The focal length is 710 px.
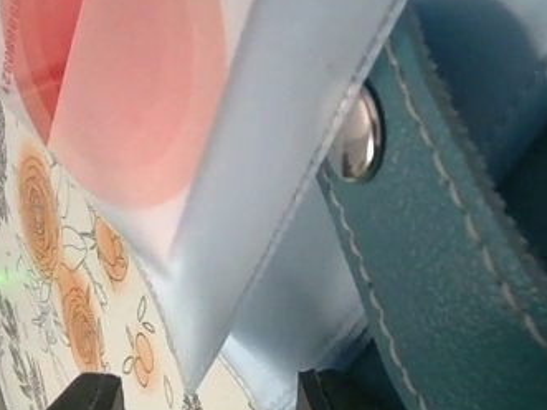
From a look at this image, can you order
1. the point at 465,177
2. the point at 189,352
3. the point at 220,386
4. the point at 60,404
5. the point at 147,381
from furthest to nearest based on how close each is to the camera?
the point at 147,381 > the point at 220,386 > the point at 189,352 > the point at 60,404 > the point at 465,177

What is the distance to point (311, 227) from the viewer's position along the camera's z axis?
3.37 inches

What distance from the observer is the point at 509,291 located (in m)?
0.057

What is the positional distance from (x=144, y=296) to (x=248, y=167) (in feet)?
0.250

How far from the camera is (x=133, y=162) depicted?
10.6 centimetres

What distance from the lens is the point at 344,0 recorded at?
0.230 feet

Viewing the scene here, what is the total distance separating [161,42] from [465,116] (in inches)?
1.85

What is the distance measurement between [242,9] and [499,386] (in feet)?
0.162

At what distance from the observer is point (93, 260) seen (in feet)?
0.582

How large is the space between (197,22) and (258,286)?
36 mm

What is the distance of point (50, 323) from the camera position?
0.715 ft

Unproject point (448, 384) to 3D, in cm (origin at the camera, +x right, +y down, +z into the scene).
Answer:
(1.5, 1.5, 6.4)

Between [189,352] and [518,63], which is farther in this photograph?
[189,352]

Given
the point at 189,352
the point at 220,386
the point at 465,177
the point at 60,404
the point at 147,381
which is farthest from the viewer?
the point at 147,381

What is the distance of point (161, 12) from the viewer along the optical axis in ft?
0.317

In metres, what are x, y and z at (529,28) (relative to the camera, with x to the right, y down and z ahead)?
(0.022, -0.015, 0.062)

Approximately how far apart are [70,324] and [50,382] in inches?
1.51

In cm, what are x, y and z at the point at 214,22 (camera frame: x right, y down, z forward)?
(-0.8, -2.3, 8.8)

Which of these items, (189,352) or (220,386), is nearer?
(189,352)

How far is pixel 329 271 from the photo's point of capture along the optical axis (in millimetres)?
86

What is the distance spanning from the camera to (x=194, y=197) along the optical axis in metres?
0.098

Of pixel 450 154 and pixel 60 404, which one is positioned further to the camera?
pixel 60 404

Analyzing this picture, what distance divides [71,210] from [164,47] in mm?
100
